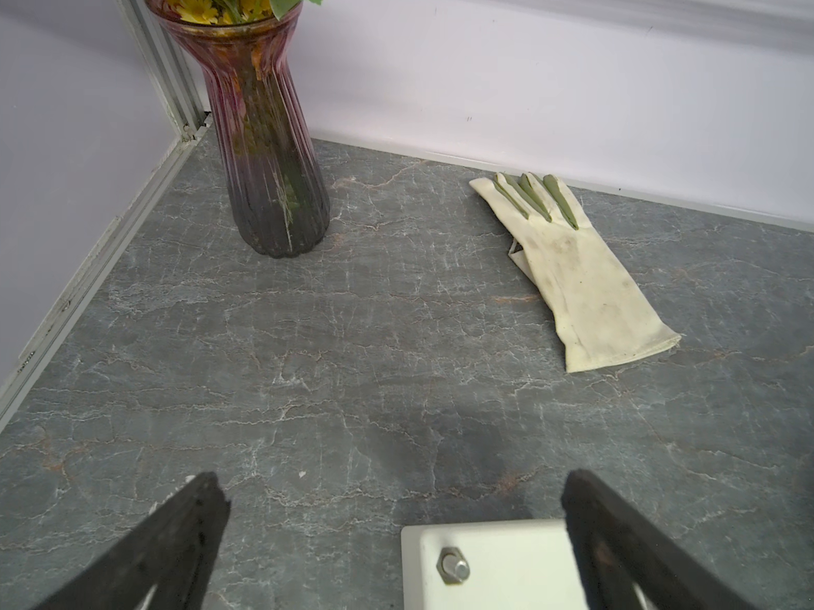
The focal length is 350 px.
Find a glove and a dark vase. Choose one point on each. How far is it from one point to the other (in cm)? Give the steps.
Glove: pixel (611, 329), depth ~ 36.2 cm
Dark vase: pixel (280, 201), depth ~ 33.5 cm
Offset in the image plane ~ 35.5 cm
Depth offset = 36.2 - 33.5 = 2.7 cm
Total distance = sqrt(offset in the image plane**2 + depth offset**2) = sqrt(35.5**2 + 2.7**2) = 35.6 cm
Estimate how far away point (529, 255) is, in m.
0.369
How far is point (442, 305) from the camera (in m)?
0.369
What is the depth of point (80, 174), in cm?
37.6
